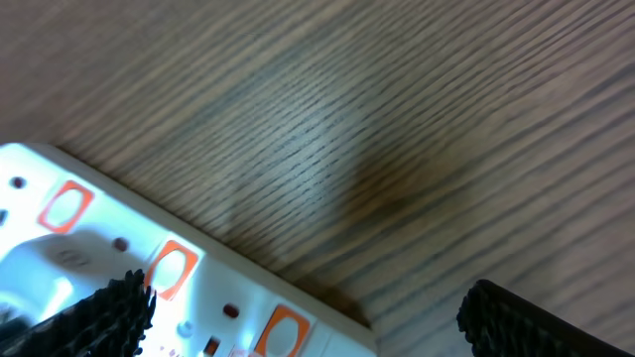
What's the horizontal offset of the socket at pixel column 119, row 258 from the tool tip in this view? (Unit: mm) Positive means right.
-82
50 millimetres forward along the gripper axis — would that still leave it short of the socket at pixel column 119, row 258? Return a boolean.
False
